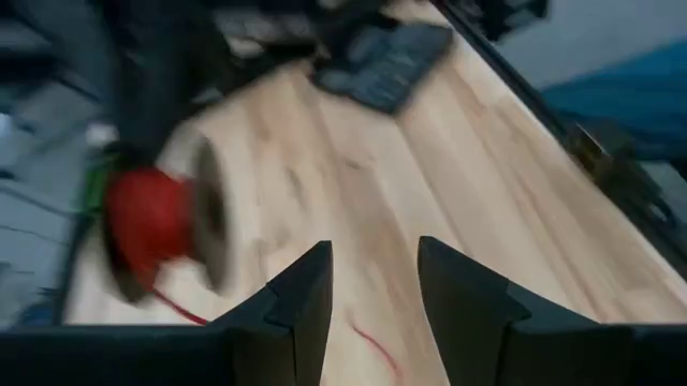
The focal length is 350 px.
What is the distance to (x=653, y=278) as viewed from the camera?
0.283 metres

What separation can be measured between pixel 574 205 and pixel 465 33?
0.305 m

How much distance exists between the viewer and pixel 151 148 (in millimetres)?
151

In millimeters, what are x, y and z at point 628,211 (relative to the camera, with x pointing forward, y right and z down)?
(310, 254, 14)

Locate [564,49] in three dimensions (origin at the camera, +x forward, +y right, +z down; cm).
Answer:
(129.6, 81.9, -55.3)

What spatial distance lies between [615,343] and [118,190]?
166 millimetres

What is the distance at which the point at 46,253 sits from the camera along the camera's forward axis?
2.137m

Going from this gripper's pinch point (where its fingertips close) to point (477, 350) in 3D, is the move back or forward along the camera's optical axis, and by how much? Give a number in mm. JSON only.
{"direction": "back", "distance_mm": 40}

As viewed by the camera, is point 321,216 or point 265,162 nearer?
point 321,216

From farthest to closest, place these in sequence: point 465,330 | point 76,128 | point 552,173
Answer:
point 76,128, point 552,173, point 465,330

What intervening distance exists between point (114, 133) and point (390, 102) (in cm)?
37.4

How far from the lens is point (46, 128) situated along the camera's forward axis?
9.877 ft

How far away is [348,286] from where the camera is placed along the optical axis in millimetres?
384

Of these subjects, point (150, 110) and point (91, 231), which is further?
point (91, 231)

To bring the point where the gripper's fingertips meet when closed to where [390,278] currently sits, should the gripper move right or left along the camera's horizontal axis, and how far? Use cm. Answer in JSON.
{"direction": "right", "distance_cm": 3.6}

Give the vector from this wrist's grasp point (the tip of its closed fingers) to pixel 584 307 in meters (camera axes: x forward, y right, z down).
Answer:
(0.182, 0.192, 0.075)

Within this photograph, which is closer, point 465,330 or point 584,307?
point 465,330

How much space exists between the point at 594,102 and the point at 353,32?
39.7 centimetres

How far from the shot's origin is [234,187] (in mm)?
538

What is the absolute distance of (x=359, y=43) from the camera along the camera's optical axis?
58.3cm

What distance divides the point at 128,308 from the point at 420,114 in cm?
49.8

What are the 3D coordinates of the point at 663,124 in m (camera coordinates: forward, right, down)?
(0.468, 0.431, -0.098)

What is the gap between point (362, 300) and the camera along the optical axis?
0.370 meters

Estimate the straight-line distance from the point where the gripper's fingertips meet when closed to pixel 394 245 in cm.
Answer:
28.3

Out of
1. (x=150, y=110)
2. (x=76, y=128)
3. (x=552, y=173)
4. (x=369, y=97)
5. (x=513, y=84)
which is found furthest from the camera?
(x=76, y=128)

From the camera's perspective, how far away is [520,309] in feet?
0.208

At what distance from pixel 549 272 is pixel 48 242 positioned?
2.811 metres
